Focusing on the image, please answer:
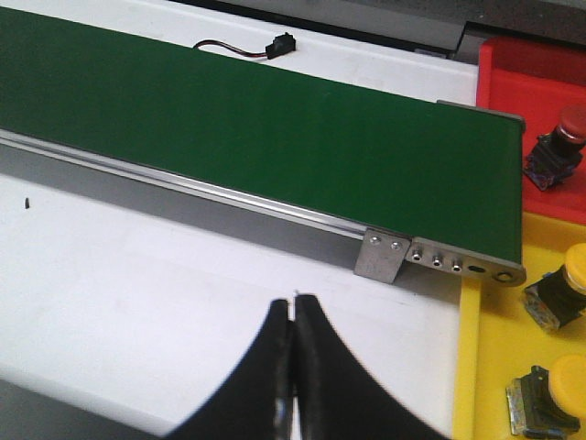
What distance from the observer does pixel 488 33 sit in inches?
20.72

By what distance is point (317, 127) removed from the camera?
38.5 centimetres

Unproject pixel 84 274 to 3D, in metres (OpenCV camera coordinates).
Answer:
(-0.170, 0.054, 0.375)

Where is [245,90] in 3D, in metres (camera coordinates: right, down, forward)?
(-0.040, -0.108, 0.409)

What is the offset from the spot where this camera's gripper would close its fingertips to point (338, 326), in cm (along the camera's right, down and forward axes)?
(3.5, 6.1, 24.1)

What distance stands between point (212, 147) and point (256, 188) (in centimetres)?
5.6

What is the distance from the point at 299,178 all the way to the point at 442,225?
0.369 ft

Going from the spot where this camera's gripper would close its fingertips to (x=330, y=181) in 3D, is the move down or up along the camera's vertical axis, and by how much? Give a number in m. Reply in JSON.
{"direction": "up", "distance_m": 0.053}

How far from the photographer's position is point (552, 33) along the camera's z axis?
48.9 centimetres

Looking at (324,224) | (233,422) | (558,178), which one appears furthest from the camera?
(558,178)

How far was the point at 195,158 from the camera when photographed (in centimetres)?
36.0

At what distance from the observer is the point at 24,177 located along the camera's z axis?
433 millimetres

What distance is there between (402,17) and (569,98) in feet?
0.697

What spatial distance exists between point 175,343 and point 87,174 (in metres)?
0.196

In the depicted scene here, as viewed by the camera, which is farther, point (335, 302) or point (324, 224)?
point (335, 302)

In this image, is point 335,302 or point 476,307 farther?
point 335,302

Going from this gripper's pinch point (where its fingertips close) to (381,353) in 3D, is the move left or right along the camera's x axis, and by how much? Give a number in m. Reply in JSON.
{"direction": "right", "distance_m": 0.067}

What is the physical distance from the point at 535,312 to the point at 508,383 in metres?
0.062

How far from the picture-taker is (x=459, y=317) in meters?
0.365

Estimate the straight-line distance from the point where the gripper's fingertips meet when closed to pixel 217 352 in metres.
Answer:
0.245

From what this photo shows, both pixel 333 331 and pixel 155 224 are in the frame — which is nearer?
pixel 333 331

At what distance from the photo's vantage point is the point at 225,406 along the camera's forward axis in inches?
2.70

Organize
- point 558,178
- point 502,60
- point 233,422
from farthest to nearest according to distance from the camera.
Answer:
point 502,60 > point 558,178 > point 233,422

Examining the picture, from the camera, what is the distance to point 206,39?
56.2 cm

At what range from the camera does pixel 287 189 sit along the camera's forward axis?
0.347 meters

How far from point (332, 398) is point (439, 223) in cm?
28.4

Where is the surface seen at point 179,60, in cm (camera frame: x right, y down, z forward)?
(-10.4, -14.1, 42.9)
